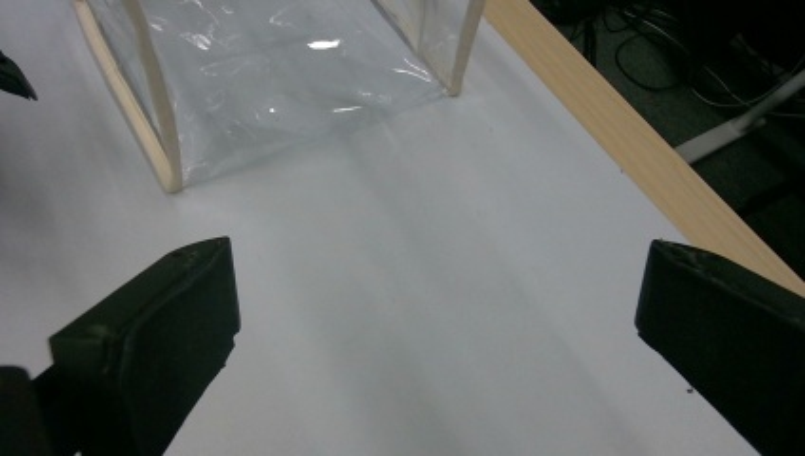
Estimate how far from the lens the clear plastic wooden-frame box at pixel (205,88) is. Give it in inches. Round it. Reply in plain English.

Close to 13 in.

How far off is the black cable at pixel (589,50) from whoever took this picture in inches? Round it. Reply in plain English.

It's about 57 in away.

